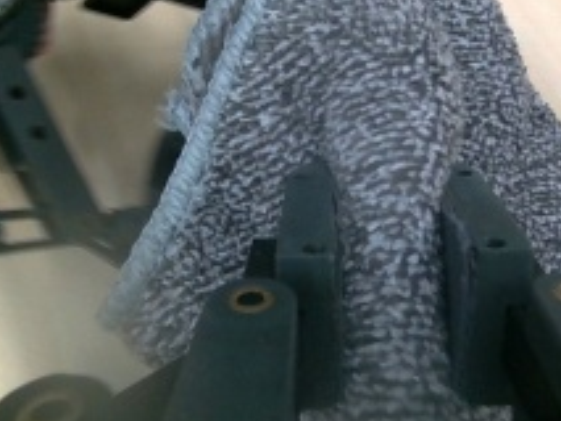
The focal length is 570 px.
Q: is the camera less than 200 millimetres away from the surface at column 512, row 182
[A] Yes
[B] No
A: [A] Yes
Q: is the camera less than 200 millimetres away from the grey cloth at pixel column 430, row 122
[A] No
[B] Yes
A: [B] Yes
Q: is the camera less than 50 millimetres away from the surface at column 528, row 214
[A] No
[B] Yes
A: [A] No
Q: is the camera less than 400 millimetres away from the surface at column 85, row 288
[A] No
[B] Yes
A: [B] Yes
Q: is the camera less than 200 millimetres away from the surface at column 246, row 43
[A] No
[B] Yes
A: [B] Yes
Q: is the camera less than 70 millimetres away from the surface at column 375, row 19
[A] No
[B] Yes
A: [A] No
